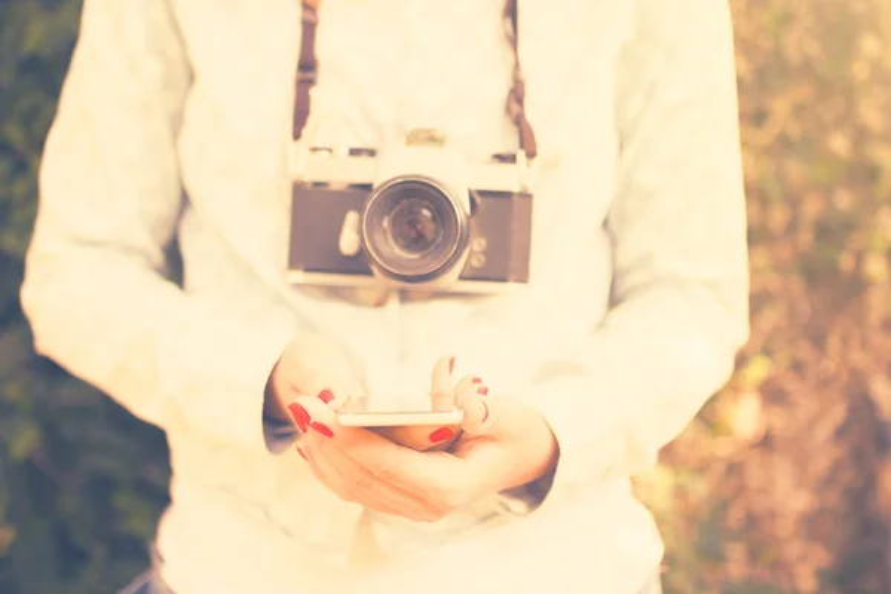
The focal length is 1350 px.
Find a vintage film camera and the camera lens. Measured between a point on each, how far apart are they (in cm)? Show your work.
Vintage film camera: pixel (410, 219), depth ~ 78.3 cm
Camera lens: pixel (415, 229), depth ~ 78.6 cm
Gap across the image ~ 0.6 cm
Depth gap = 78.6 - 78.3 = 0.3 cm
Straight-line distance = sqrt(gap across the image**2 + depth gap**2) = sqrt(0.6**2 + 0.3**2) = 0.7 cm
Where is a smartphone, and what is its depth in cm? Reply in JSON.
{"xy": [395, 416], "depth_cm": 68.9}
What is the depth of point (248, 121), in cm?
81.3
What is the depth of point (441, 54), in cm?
81.9
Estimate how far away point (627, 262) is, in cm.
85.1
